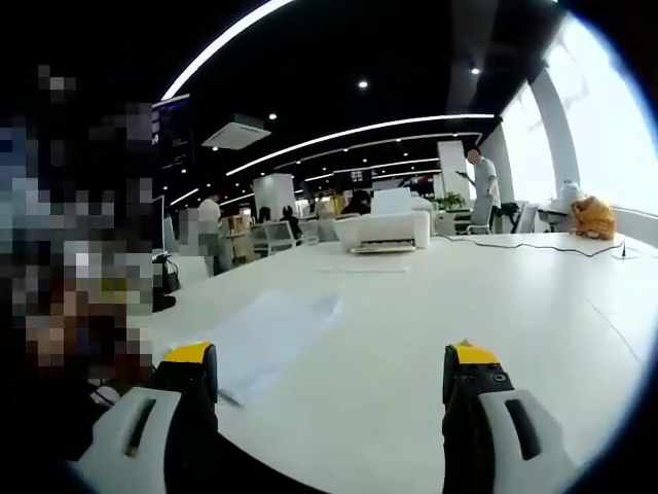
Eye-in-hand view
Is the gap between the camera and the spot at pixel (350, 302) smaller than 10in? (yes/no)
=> No.
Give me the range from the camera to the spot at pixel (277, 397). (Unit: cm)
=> 19.9
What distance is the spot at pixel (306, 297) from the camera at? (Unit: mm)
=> 500
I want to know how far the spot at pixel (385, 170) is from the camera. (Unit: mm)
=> 5632
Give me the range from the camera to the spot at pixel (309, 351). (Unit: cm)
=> 29.0
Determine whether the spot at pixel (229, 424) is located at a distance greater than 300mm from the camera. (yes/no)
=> No.
